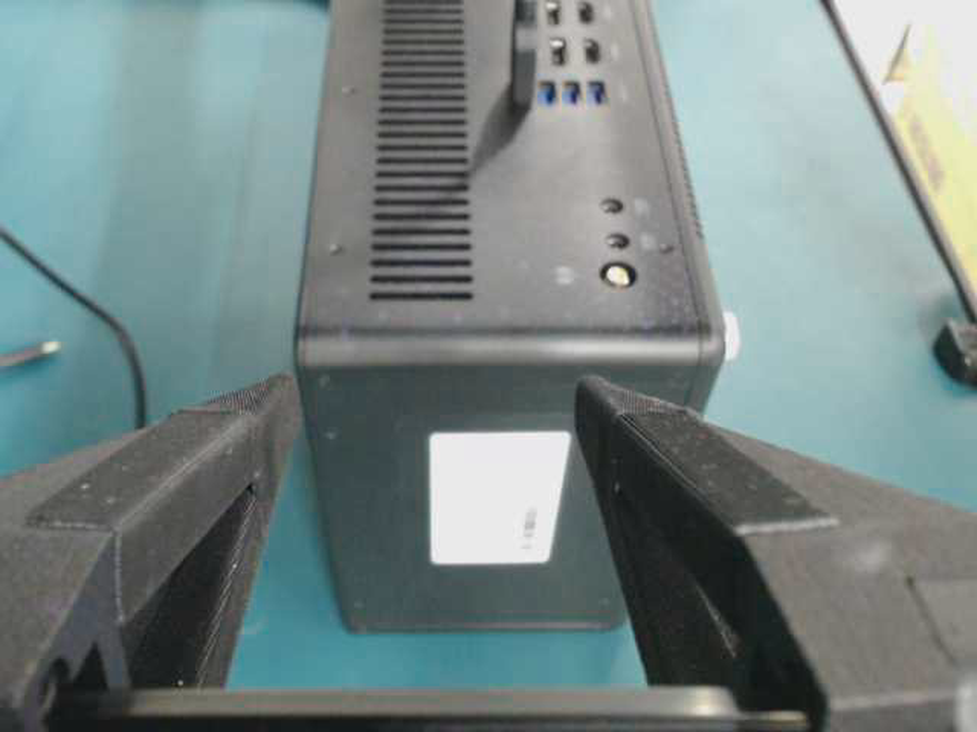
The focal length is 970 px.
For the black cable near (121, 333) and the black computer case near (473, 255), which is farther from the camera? black cable
